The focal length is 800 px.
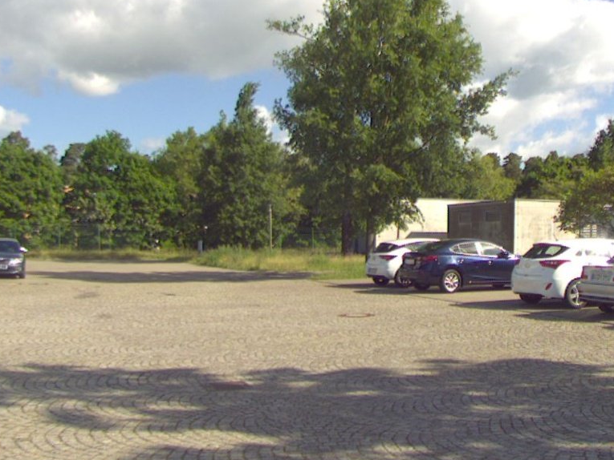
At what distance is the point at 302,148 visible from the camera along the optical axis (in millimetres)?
30145

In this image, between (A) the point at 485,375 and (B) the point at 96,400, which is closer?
(B) the point at 96,400

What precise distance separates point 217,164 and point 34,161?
19.7m

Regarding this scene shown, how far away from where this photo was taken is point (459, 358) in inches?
425

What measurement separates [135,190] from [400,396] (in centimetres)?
6882

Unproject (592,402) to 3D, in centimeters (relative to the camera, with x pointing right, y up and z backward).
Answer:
(285, -165, -775)

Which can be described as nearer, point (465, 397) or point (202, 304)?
point (465, 397)

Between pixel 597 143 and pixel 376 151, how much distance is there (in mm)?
57912

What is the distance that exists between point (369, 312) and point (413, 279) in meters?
5.34

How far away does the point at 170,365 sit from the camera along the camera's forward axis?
1064 cm

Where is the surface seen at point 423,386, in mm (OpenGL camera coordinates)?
(1331, -1719, -8959)

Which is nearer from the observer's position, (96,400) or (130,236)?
(96,400)

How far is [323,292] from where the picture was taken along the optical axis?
876 inches

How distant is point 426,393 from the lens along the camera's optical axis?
27.8ft

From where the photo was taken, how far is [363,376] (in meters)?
9.71

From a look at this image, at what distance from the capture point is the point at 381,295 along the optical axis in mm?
21106

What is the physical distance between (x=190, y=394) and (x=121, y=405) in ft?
2.89

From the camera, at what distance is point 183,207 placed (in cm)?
6400

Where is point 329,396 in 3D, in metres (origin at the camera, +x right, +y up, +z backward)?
(0.25, -1.75, -8.60)

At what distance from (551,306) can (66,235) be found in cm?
6331

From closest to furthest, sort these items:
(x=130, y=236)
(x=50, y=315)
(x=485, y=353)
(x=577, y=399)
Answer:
(x=577, y=399) → (x=485, y=353) → (x=50, y=315) → (x=130, y=236)

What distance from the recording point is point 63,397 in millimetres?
8389

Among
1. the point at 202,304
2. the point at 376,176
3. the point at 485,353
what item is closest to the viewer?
the point at 485,353
